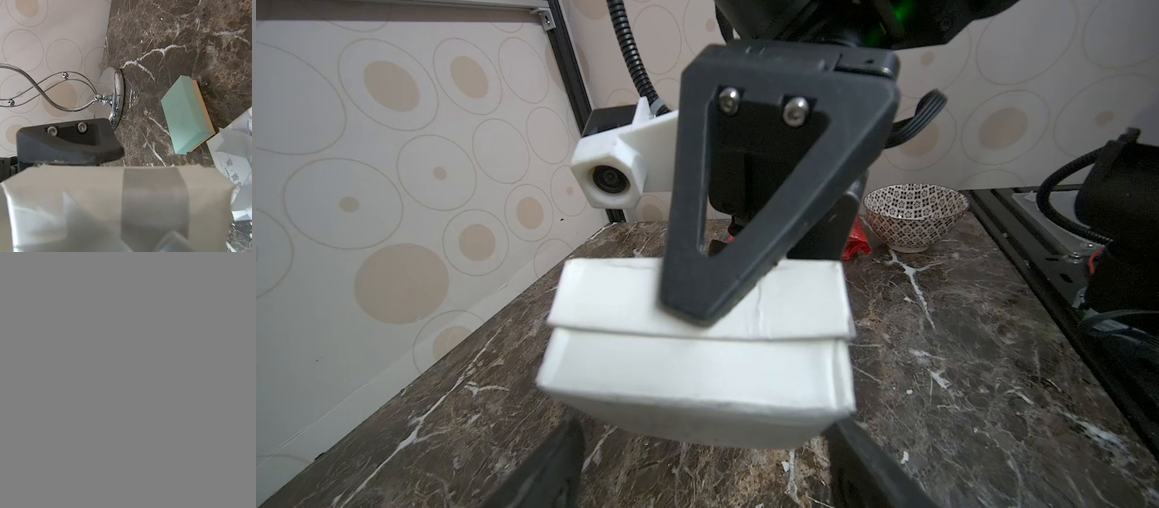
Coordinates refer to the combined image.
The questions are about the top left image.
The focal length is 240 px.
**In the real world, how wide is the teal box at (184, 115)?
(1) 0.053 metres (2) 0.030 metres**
(1) 0.053 metres

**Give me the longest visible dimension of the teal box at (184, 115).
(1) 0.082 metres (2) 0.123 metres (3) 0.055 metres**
(1) 0.082 metres

